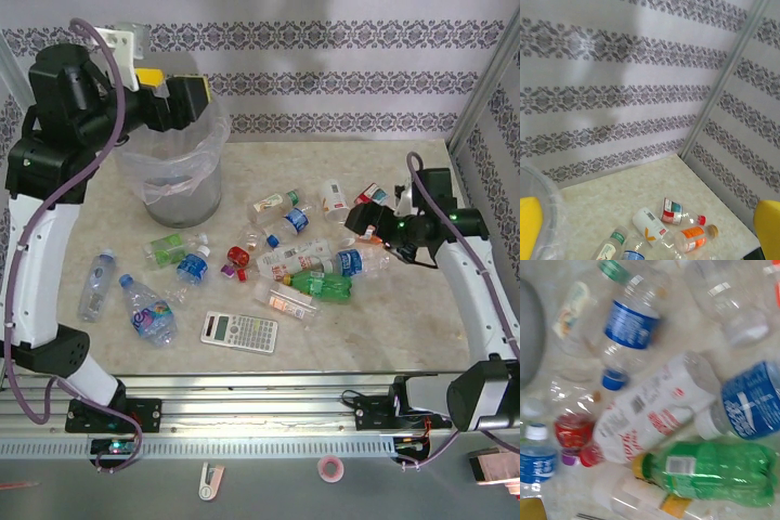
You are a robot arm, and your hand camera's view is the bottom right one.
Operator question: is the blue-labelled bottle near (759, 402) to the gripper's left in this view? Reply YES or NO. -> NO.
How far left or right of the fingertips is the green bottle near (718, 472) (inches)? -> right by 1.7
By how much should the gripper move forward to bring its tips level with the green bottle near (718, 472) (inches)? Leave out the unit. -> 5.1
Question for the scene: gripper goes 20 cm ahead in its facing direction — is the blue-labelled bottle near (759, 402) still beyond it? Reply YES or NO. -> NO.
